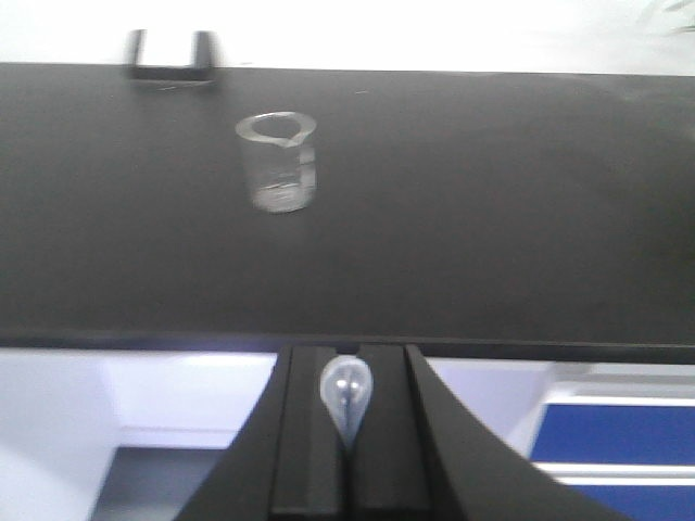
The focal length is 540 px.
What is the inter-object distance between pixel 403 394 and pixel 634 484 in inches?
22.46

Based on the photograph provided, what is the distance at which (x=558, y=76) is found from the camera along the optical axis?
3.299 ft

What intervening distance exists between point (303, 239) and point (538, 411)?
0.918ft

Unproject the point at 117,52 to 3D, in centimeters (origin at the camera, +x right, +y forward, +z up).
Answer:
(-42.7, 100.8, 35.5)

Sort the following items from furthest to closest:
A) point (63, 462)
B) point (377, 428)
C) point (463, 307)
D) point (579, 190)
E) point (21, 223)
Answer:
point (63, 462) → point (579, 190) → point (21, 223) → point (463, 307) → point (377, 428)

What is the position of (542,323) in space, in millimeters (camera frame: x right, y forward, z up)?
(168, 464, -70)

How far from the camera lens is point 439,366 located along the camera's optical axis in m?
0.451

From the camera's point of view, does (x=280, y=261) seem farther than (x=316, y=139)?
No

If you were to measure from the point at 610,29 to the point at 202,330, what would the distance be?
0.933 metres

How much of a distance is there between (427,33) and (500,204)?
499 mm

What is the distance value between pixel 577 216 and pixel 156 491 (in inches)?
42.82

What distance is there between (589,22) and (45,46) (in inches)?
39.20

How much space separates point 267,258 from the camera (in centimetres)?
53.2

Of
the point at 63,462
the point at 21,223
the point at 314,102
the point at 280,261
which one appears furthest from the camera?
the point at 63,462

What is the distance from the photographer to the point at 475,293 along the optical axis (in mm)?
494

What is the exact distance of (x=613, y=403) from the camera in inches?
19.14

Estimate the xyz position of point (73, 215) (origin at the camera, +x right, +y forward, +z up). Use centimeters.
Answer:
(-29.8, 59.0, 3.0)

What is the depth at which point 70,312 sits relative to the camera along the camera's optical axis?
0.464m

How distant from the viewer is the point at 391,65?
1.024m

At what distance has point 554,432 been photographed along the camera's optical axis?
0.511m

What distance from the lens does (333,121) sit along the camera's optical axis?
0.825 meters

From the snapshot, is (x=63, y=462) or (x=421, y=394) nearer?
(x=421, y=394)

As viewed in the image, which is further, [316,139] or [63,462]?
[63,462]
